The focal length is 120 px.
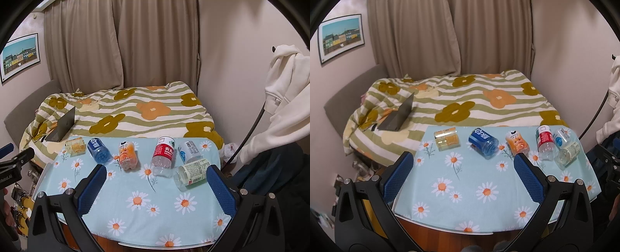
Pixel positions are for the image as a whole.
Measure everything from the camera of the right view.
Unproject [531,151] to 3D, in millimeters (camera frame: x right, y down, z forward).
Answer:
(245, 119, 379)

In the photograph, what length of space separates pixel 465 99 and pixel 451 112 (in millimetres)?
176

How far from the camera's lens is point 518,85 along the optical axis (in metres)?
1.137

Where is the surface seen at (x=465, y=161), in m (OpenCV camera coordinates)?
(0.005, 0.142, 0.381)

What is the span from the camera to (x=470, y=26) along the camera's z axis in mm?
1129

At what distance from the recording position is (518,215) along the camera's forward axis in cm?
22.0

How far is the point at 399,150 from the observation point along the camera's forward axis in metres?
0.702

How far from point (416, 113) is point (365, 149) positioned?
0.558m

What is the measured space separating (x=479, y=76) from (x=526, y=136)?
103.1 centimetres

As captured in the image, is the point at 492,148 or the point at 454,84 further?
the point at 454,84

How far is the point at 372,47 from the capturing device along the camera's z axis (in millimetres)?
1091

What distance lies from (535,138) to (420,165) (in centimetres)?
45.2

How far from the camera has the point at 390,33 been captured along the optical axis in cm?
105.0

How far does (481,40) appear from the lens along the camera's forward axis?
1.249 m

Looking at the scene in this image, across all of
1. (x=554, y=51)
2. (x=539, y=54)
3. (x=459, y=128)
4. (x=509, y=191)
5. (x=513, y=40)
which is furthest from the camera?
(x=513, y=40)

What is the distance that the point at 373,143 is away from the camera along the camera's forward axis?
2.341ft

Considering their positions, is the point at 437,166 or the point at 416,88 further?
the point at 416,88
